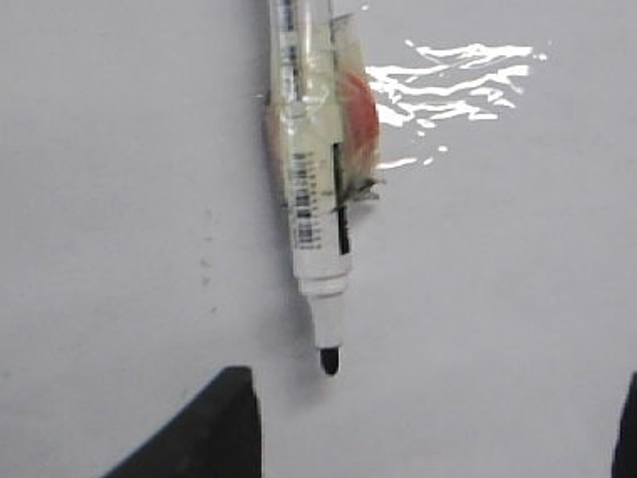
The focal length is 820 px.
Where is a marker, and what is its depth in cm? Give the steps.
Position in the image: (304, 111)
Edges: (269, 101), (336, 95)
Size in pixels = sqrt((336 - 269)^2 + (101 - 95)^2) = 67 px
True size: about 1.7 cm
Distance from the camera = focal length * true size / size in pixels = 820 * 1.7 / 67 = 20.8 cm
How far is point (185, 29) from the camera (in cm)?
21.5
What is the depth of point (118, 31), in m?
0.211
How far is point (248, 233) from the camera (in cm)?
22.2
